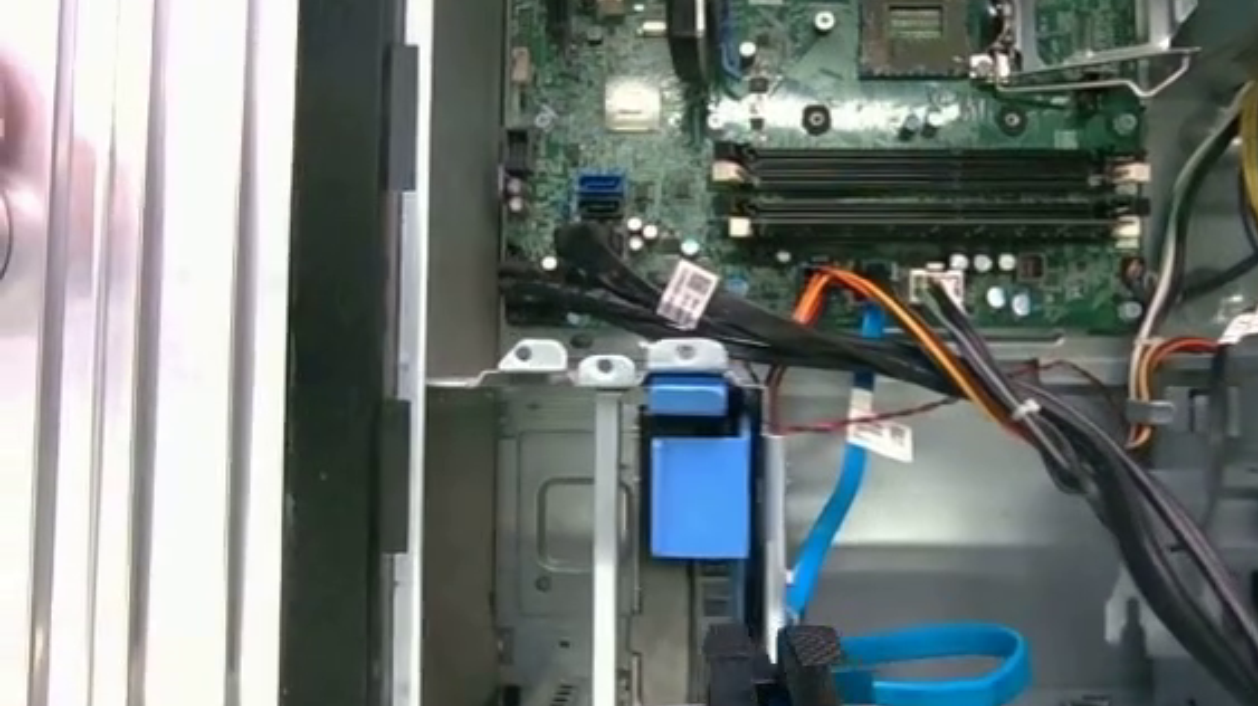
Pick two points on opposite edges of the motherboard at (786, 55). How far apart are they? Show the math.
Real span: about 22.5 cm
Endpoints: (510, 55), (1116, 55)
Span in pixels = 1116 - 510 = 606 px
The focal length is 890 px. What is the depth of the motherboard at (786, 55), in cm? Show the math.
Depth = focal length * real span / span in pixels = 890 * 22.5 / 606 = 33.0 cm
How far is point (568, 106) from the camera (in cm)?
34.2
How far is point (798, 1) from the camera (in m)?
0.343
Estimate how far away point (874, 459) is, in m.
0.350
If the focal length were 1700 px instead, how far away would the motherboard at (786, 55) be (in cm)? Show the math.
Depth = focal length * real span / span in pixels = 1700 * 22.5 / 606 = 63.1 cm
